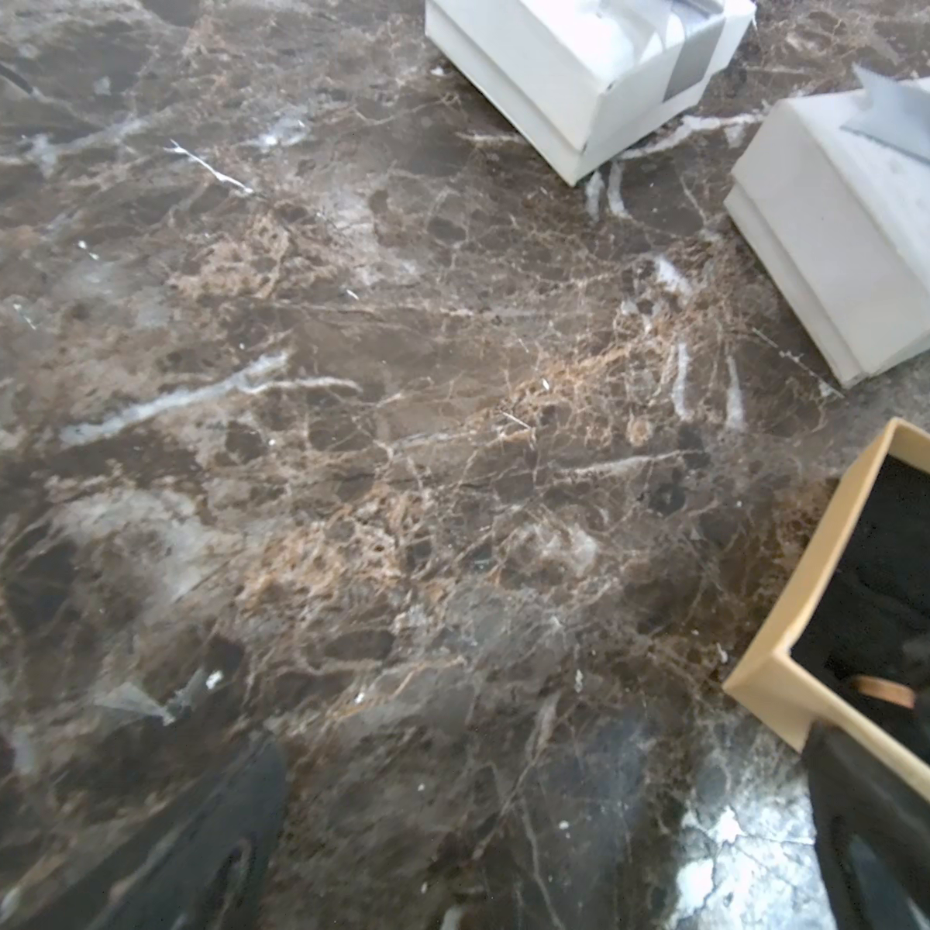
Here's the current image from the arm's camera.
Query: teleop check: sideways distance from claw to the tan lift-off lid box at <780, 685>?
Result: 5 cm to the right
